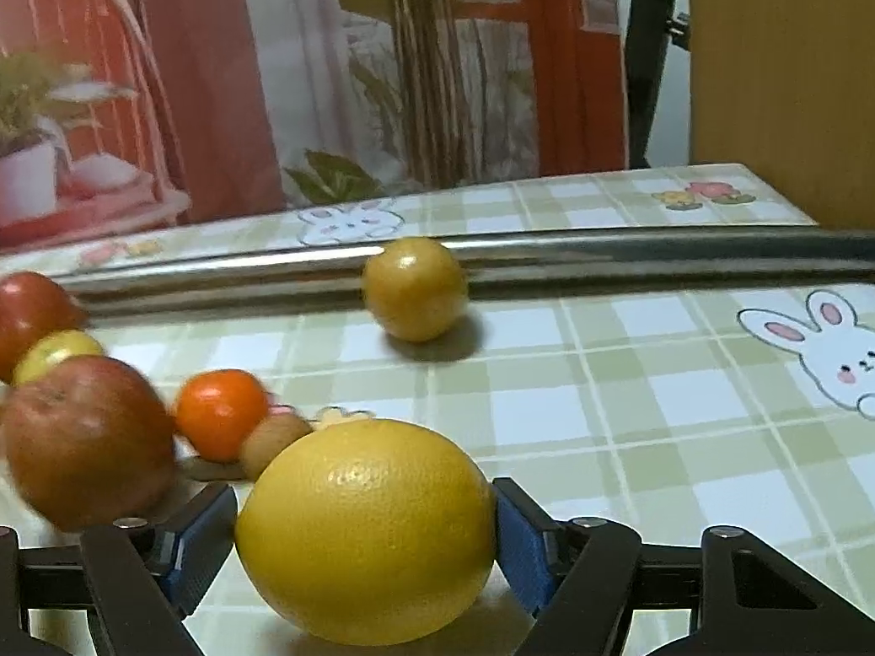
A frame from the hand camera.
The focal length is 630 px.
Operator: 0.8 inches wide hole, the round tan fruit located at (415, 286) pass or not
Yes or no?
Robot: No
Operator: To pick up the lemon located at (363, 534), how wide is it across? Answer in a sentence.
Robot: The breadth of the lemon located at (363, 534) is about 2.1 inches.
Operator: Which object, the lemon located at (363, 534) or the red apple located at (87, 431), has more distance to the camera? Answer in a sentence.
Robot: Between the red apple located at (87, 431) and the lemon located at (363, 534), the one that lies farther from the camera is the red apple.
